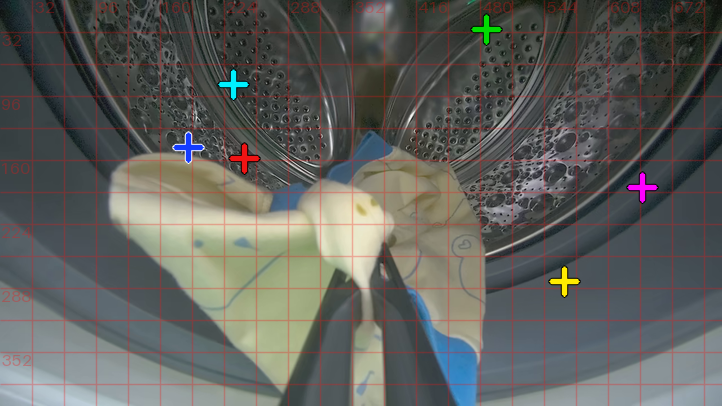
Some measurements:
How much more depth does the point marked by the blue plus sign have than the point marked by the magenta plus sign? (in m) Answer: 0.157 meters.
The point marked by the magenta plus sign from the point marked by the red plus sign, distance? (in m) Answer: 0.418 meters.
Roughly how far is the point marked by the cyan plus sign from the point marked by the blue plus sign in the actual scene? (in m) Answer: 0.135 meters.
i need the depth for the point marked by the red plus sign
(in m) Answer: 0.401 meters.
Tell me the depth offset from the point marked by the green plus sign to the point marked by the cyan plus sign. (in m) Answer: 0.052 meters.
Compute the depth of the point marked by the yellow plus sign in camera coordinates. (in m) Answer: 0.166 meters.
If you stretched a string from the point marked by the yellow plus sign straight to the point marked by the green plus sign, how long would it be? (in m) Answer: 0.322 meters.
